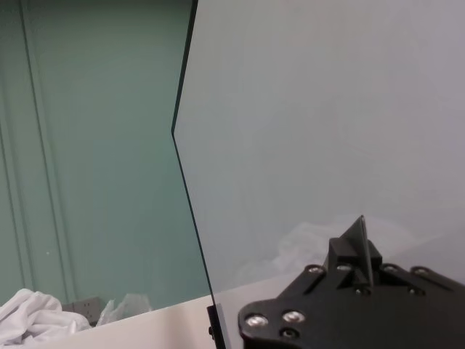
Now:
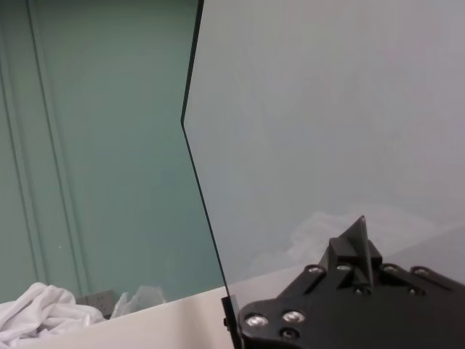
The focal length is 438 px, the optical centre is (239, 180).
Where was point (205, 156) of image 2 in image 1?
[194, 166]
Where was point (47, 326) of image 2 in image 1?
[32, 332]
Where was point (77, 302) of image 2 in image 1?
[63, 309]
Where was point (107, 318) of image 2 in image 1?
[93, 325]
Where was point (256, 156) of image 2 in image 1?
[244, 169]
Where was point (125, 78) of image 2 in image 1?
[116, 86]
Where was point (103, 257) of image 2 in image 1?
[90, 264]
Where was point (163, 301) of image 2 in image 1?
[149, 309]
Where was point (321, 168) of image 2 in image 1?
[305, 183]
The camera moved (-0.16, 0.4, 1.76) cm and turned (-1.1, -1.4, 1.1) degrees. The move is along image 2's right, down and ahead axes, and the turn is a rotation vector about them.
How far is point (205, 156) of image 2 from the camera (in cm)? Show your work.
Same point in image 1: (194, 166)
Lens distortion: small
Without the rotation = (194, 166) rotated by (1.1, 1.4, -1.1) degrees = (204, 158)
Parallax in y = 158 - 156 = 2 px, too small to triangulate
Depth by eye: about 84.4 cm
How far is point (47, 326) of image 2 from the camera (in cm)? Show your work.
Same point in image 1: (32, 332)
Lens distortion: small
Without the rotation = (32, 332) rotated by (1.1, 1.4, -1.1) degrees = (49, 325)
Parallax in x = 49 - 47 = 2 px, too small to triangulate
Depth by eye: about 127.0 cm
